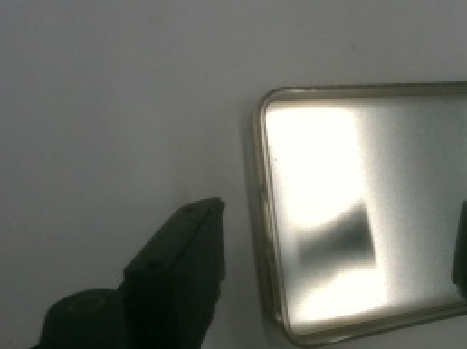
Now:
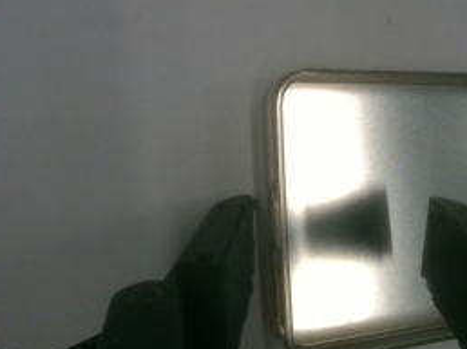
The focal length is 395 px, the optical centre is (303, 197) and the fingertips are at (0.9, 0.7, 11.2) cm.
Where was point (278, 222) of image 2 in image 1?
[269, 220]
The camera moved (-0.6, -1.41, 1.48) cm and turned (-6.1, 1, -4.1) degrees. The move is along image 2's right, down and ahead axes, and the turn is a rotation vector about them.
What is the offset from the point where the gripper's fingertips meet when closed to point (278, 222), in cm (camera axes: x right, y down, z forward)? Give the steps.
Same point in image 1: (269, 220)
Lens distortion: small
With the camera's turn undone = (269, 220) rotated by (6.1, -1, 4.1) degrees = (262, 175)
Parallax in y = 175 - 222 = -47 px
Pixels from centre = 175 - 197 = -22 px
Depth = (focal length · move down - pixels from centre · move ahead) / parallax = (395 · (-1.41) - (-22) · 1.48) / (-47) = (-556.95 - (-32.56)) / (-47) = -524.39 / (-47) = 11.2 cm
Right of the camera = (x - centre x) · depth / focal length = (278 - 303) · 11.2 / 395 = -0.7 cm
Down from the camera = (y - centre y) · depth / focal length = (222 - 197) · 11.2 / 395 = 0.7 cm
Offset = (right, down, depth) - fingertips = (-0.7, 0.7, 11.2) - (0.9, 0.7, 11.2) = (-1.6, 0.0, 0.0) cm
If I closed now, would that point be between the fingertips? yes
